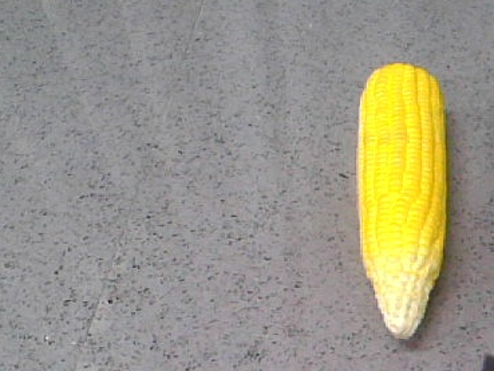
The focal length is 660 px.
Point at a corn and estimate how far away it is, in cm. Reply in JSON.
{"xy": [402, 168], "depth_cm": 33.7}
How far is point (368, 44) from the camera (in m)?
0.492
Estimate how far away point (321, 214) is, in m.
0.379
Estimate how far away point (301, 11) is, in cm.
52.6
